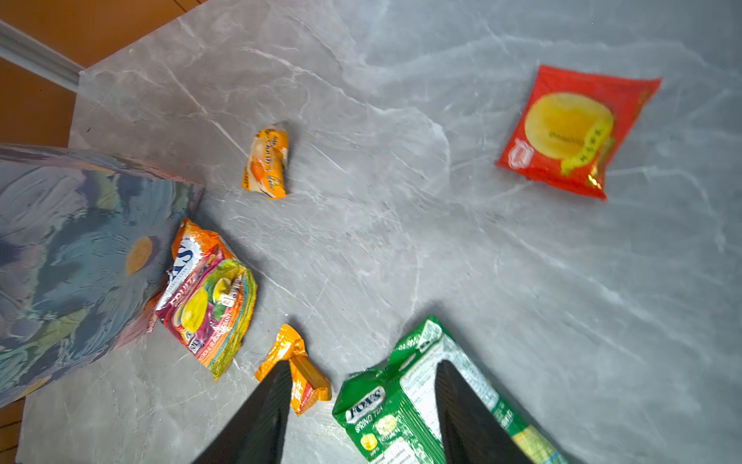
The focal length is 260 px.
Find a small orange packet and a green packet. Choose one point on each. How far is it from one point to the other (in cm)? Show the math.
Small orange packet: pixel (261, 178), depth ≈ 31.3 cm
Green packet: pixel (385, 410), depth ≈ 21.9 cm
Offset across the image ≈ 24.4 cm
Depth offset = 31.3 - 21.9 = 9.4 cm
Total distance = √(offset across the image² + depth offset²) = √(24.4² + 9.4²) = 26.1 cm
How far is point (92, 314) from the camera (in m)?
0.24
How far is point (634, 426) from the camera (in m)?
0.19
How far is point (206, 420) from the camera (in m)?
0.31
